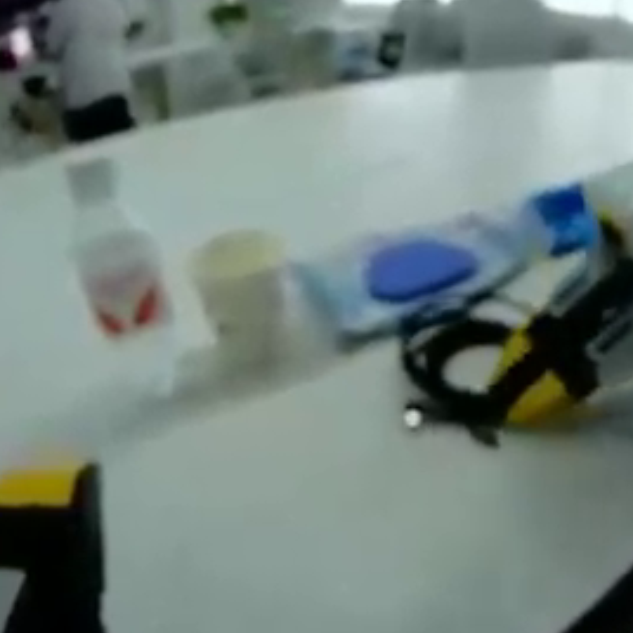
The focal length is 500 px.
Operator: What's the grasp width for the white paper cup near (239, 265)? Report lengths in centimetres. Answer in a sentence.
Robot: The true width of the white paper cup near (239, 265) is 5.6 cm.
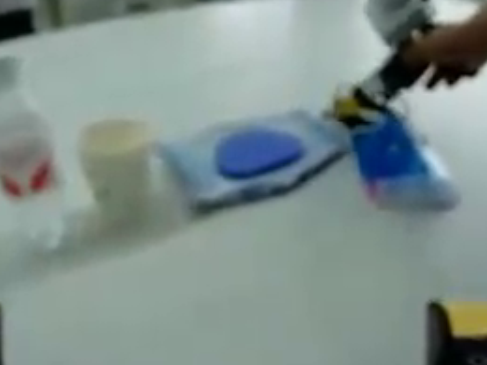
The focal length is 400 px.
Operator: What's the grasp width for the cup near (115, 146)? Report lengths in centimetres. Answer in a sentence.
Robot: The true width of the cup near (115, 146) is 5.8 cm.
